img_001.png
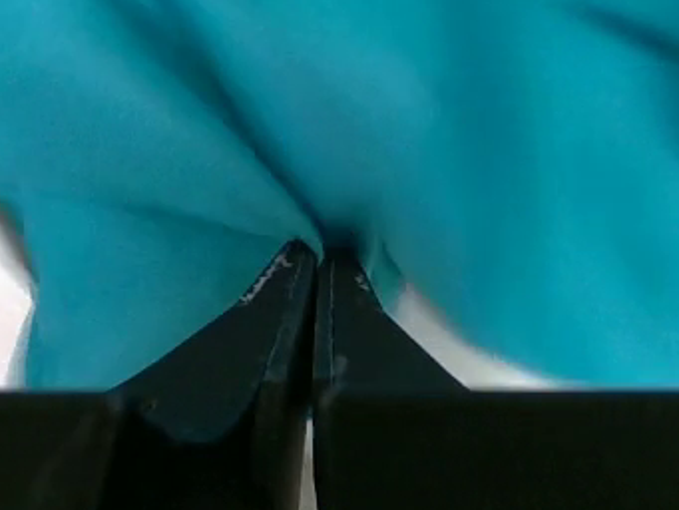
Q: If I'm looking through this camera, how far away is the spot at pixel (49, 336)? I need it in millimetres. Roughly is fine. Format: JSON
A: {"answer_mm": 201}
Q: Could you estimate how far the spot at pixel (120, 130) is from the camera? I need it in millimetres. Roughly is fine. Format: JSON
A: {"answer_mm": 173}
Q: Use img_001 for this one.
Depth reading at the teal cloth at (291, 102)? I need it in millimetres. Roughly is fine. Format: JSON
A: {"answer_mm": 164}
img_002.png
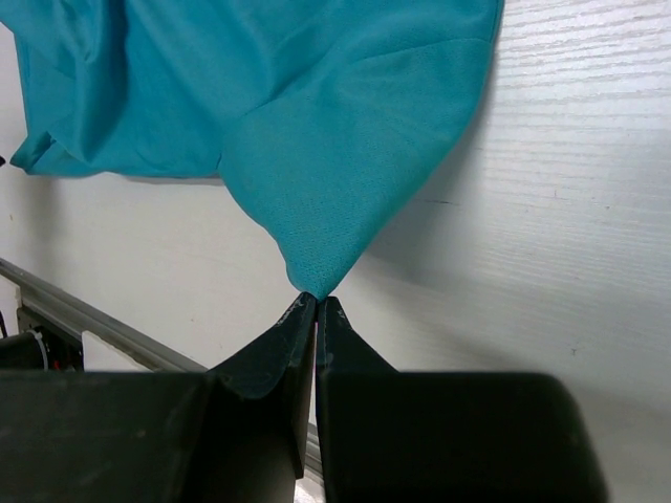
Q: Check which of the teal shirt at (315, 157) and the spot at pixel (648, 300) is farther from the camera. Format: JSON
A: {"answer": "teal shirt at (315, 157)"}
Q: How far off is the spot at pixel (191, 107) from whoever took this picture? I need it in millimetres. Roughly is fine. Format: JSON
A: {"answer_mm": 268}
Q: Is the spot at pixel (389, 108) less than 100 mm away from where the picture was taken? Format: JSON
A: {"answer": false}
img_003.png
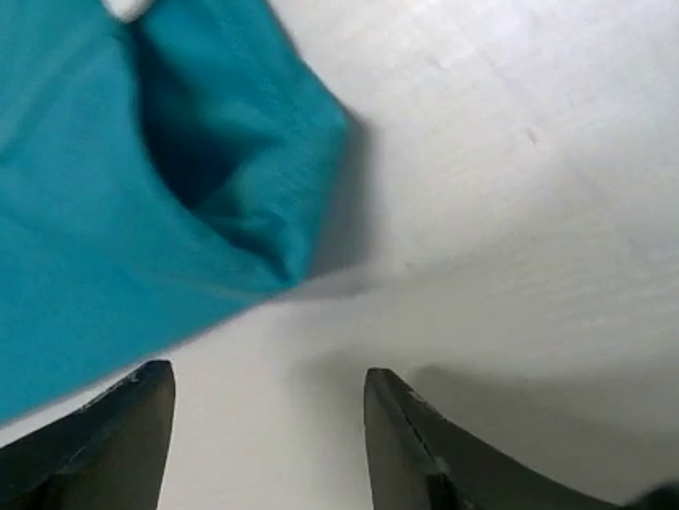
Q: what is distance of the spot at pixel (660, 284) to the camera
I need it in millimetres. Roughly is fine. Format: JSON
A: {"answer_mm": 129}
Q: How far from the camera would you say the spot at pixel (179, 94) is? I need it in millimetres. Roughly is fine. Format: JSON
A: {"answer_mm": 178}
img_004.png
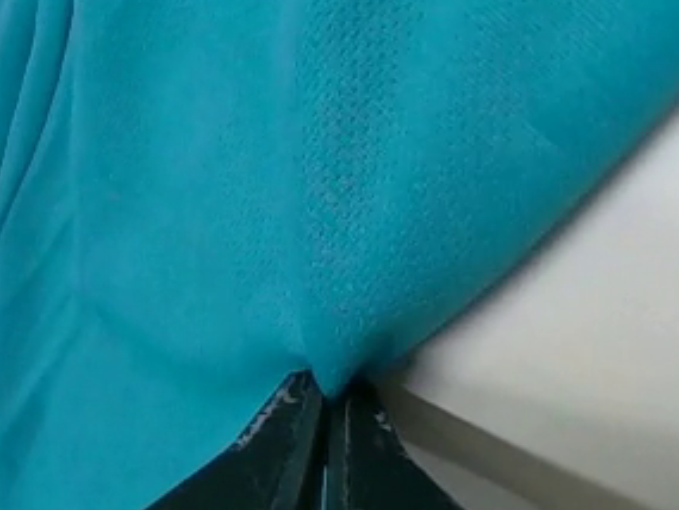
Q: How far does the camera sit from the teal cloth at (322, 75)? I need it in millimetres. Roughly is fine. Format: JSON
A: {"answer_mm": 136}
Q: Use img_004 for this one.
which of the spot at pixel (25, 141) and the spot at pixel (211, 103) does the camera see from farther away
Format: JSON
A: {"answer": "spot at pixel (25, 141)"}
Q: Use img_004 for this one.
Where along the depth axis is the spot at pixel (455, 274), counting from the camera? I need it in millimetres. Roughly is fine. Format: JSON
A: {"answer_mm": 127}
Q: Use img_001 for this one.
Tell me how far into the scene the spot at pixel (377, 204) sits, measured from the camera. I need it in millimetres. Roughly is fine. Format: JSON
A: {"answer_mm": 169}
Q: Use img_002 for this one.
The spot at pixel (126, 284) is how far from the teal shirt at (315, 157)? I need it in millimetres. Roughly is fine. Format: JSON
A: {"answer_mm": 285}
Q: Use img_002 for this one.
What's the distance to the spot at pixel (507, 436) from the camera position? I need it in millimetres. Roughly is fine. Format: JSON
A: {"answer_mm": 31}
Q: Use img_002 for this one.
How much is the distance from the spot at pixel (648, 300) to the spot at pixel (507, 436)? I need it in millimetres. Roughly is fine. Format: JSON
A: {"answer_mm": 161}
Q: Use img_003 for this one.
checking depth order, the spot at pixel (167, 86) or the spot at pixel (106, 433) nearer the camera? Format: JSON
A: {"answer": "spot at pixel (106, 433)"}
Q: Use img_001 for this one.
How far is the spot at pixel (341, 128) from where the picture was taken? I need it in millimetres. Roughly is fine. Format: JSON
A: {"answer_mm": 164}
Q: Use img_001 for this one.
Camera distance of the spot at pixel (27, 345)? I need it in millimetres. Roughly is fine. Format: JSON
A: {"answer_mm": 219}
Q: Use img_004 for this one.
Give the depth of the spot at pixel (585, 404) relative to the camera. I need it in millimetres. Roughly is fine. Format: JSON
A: {"answer_mm": 119}
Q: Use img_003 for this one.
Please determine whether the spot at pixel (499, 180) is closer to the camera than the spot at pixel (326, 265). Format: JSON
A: {"answer": true}
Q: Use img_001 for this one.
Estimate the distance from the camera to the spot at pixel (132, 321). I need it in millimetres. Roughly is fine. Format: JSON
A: {"answer_mm": 187}
